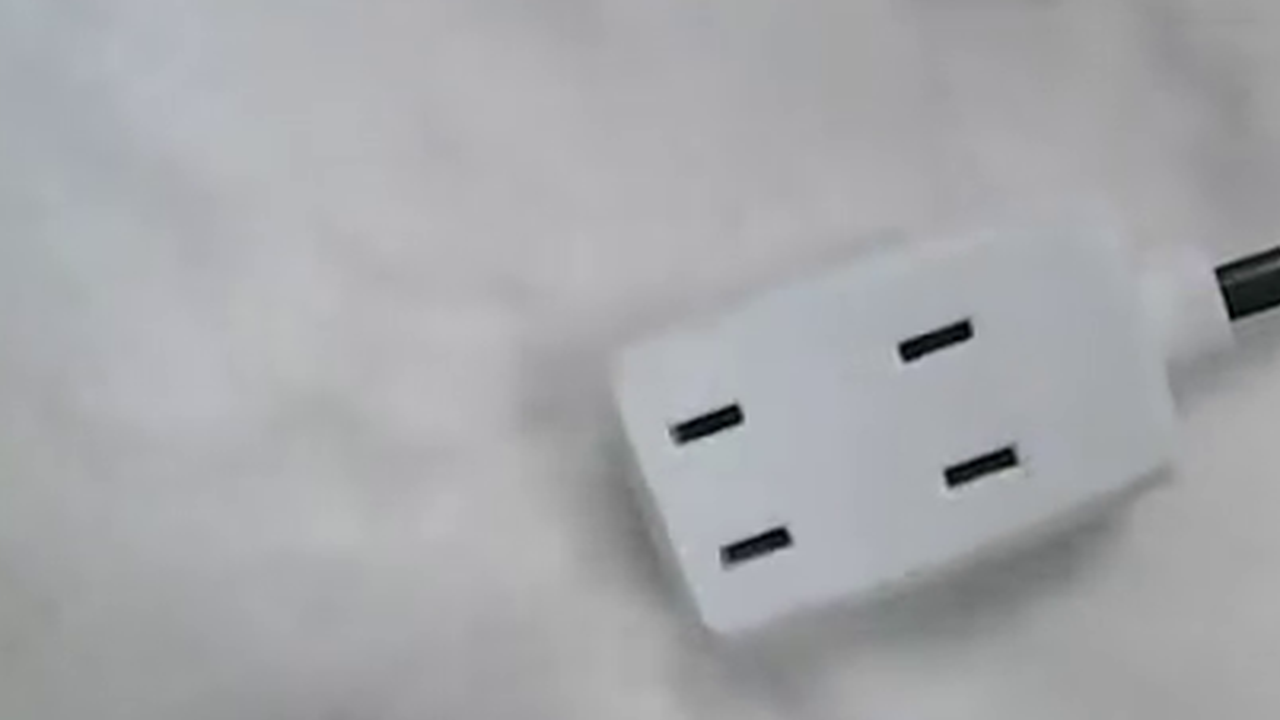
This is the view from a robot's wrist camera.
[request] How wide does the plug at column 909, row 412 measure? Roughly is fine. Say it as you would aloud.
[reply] three centimetres
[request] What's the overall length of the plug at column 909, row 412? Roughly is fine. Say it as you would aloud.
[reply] five centimetres
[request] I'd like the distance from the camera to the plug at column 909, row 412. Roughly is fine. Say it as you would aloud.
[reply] fifteen centimetres
